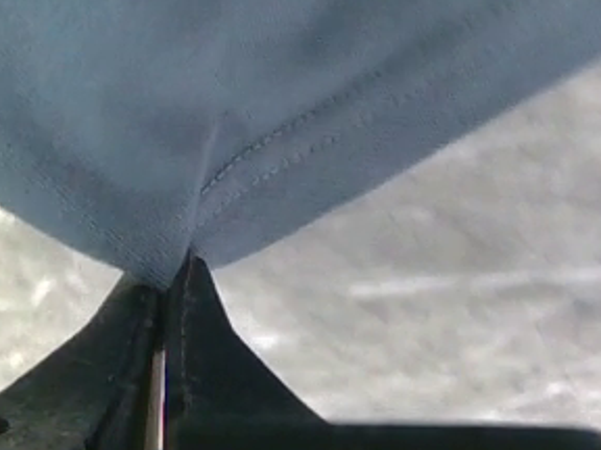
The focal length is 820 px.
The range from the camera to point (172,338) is 10.2 centimeters.
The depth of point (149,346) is 10.1 centimeters.
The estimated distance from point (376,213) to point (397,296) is 3.3 centimeters.
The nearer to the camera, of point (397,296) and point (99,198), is point (99,198).
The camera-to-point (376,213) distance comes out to 17.2 centimeters.
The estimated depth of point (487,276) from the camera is 19.6 centimeters.
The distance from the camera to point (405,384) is 23.2 centimeters.
